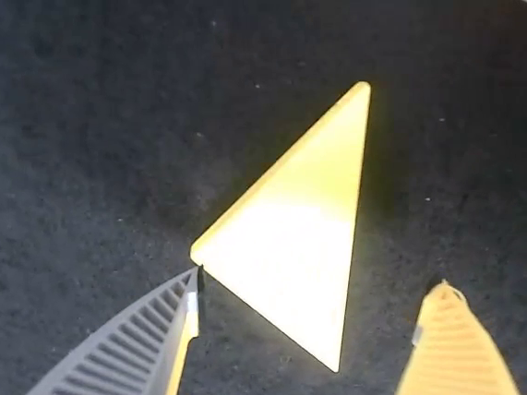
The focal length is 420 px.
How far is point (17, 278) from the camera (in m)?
0.133
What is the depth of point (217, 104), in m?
0.111
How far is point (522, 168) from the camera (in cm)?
12.2
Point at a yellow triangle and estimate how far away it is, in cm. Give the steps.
Pixel: (312, 208)
Edges: (225, 212), (353, 227)
Span in pixels = √((353 − 225)² + (227 − 212)²) = 129 px
True span ≈ 3.9 cm
Distance = focal length × true span ÷ span in pixels = 420 × 3.9 ÷ 129 = 12.7 cm
